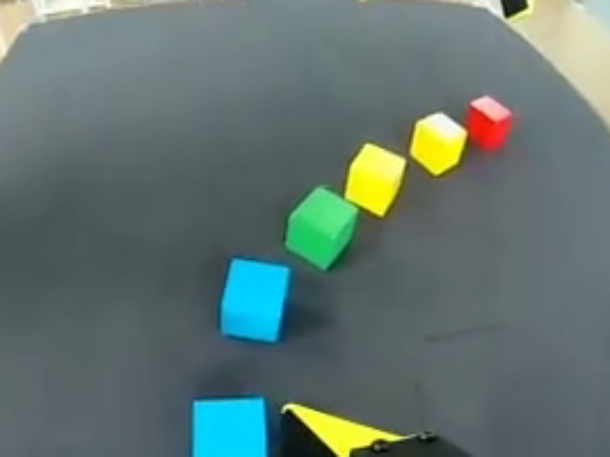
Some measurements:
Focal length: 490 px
Checking: how far is the blue cube at (231, 439) from my camera right now, in cm?
Answer: 18.5 centimeters
Which of these two is further from the camera: pixel (172, 259), pixel (204, 37)?
Answer: pixel (204, 37)
If you stretched a string from pixel (142, 37) straight to the blue cube at (231, 439), how long would it be, in cm?
Answer: 45.1 centimeters
Work out how far pixel (124, 213) is from the camera's viewpoint. Use cm.
Answer: 30.5 centimeters
Along the viewing direction, how far away is pixel (336, 325), in cm?
Answer: 26.6 centimeters
How far is pixel (421, 321) from where the picture was taken, in cm?
Answer: 27.5 centimeters
More than 81 centimeters between the camera and pixel (142, 37)? Return a boolean.
Answer: false
camera to pixel (113, 67) distance pls
Use cm.
Answer: 43.9 centimeters
